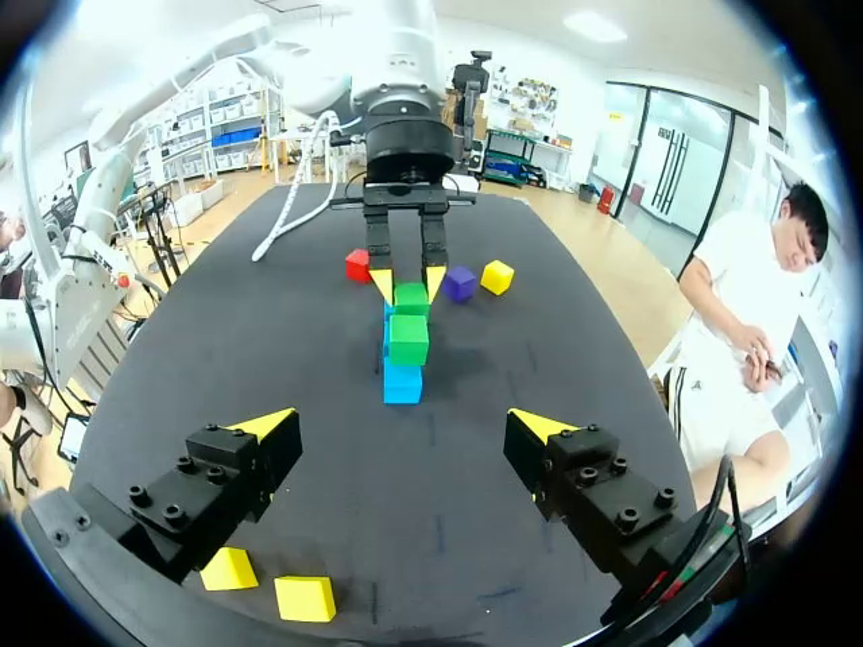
Find the true width of the green cube at [409, 329]. Roughly is fine.
3 cm
The yellow cube at [495, 279] from the red cube at [358, 259], distance? Roughly is fine.
18 cm
Can you estimate how far the green cube at [409, 329] is from the purple cube at [460, 282]? Roughly is fine.
13 cm
Depth reading at the red cube at [358, 259]? Roughly is fine.
35 cm
